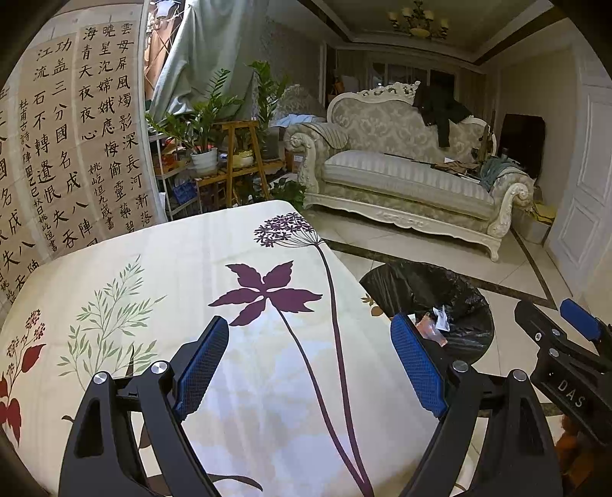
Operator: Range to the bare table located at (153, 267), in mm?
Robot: 325 mm
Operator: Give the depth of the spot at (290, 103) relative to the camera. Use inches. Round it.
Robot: 114 in
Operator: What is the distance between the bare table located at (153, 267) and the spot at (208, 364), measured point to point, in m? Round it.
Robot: 0.32 m
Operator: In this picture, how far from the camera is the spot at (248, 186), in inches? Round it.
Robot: 55 in
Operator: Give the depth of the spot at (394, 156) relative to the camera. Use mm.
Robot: 1717 mm
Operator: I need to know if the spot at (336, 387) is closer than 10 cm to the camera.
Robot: No
